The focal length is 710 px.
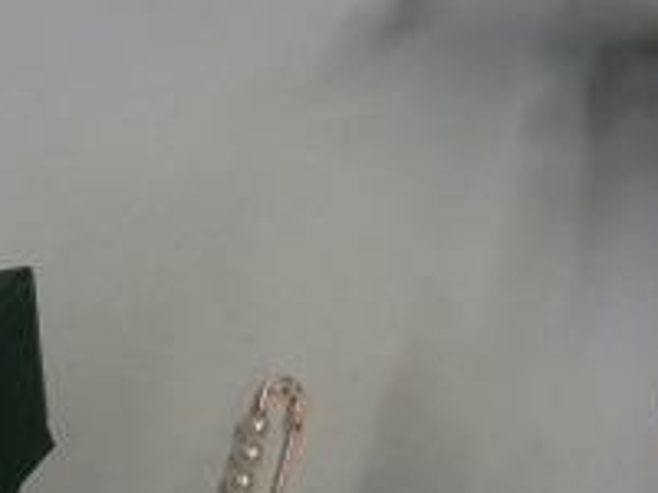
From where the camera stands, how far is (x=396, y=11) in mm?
274

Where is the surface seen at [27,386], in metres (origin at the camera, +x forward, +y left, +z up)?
(0.091, 0.040, -0.018)

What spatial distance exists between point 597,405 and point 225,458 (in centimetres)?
8.9

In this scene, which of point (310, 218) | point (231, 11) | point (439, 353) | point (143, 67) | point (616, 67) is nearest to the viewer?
point (439, 353)

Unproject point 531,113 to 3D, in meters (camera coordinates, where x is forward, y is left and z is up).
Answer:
(0.246, -0.068, 0.045)

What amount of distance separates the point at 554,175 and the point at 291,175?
84mm

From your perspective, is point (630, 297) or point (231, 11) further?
point (231, 11)

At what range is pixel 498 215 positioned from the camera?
0.682 ft

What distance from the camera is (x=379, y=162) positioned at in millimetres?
212

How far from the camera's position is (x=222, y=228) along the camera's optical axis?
182 mm

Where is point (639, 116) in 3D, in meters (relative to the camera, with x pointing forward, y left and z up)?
(0.259, -0.109, 0.046)

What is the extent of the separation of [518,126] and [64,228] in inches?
5.84

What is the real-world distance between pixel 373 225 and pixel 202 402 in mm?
72

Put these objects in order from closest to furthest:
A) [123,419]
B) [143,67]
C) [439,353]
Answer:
[123,419]
[439,353]
[143,67]

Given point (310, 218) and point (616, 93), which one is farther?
point (616, 93)

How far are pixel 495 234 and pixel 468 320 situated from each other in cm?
3.3

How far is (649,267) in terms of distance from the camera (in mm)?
206

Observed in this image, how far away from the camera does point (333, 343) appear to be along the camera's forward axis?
16.5 centimetres

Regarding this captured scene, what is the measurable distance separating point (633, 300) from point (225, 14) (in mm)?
160

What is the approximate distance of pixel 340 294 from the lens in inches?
6.93

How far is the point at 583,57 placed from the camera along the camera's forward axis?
0.280 metres

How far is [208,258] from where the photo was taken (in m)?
0.174

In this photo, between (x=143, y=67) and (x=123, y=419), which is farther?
(x=143, y=67)
